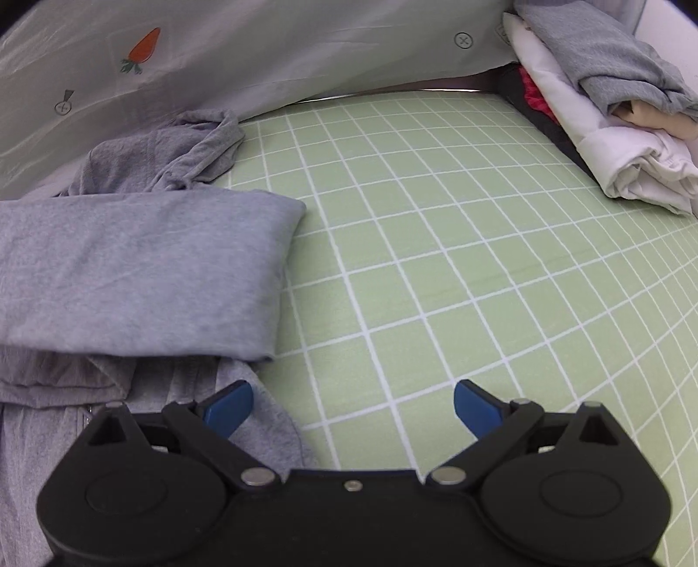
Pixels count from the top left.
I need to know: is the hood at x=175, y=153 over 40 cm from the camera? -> no
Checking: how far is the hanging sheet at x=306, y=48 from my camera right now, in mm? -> 296 mm, roughly.
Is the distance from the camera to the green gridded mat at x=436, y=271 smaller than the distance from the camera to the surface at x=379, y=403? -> no
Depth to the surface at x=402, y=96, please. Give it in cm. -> I'd estimate 39.5 cm.
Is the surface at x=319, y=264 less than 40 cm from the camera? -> yes
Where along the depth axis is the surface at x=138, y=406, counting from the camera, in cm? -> Roughly 15.5 cm.
